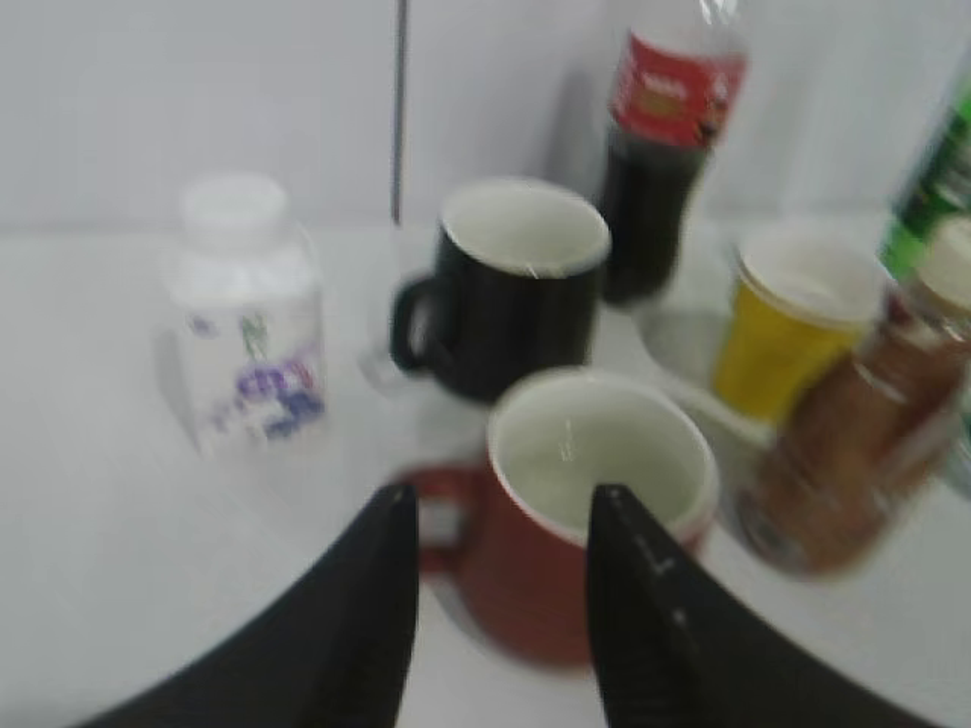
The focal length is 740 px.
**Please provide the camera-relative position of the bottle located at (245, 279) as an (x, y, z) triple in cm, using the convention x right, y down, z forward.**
(-9.0, -2.2, 28.1)

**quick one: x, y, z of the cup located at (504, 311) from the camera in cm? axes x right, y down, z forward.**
(0.9, -1.2, 33.8)

